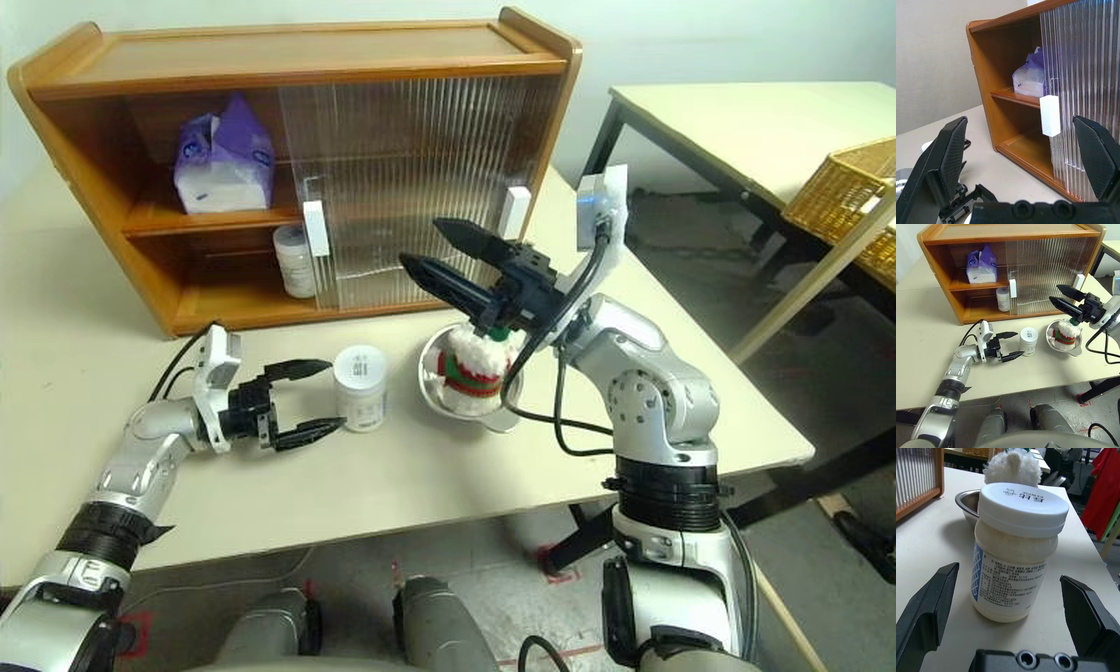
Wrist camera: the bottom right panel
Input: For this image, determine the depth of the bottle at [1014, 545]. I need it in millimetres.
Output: 116 millimetres
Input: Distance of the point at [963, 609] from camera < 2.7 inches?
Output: Nope
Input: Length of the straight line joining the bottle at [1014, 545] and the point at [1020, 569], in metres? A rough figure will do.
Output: 0.02 metres
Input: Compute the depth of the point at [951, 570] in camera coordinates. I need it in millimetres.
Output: 96 millimetres
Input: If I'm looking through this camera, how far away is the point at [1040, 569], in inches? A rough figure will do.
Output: 5 inches
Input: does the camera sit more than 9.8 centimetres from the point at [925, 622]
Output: Nope
